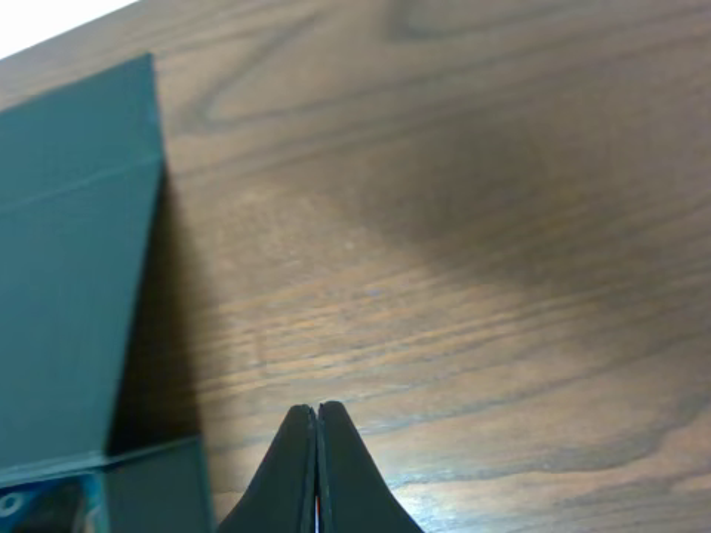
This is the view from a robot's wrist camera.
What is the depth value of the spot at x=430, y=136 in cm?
26.1 cm.

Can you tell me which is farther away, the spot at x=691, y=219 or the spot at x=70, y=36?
The spot at x=70, y=36.

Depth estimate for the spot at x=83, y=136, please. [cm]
29.9 cm.

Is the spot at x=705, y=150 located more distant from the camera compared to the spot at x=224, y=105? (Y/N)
N.

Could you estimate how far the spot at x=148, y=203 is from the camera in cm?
26.0 cm.

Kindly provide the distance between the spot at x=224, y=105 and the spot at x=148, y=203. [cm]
7.7 cm.

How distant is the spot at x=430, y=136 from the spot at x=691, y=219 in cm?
12.6 cm.

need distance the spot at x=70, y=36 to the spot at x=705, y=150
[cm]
38.8 cm.

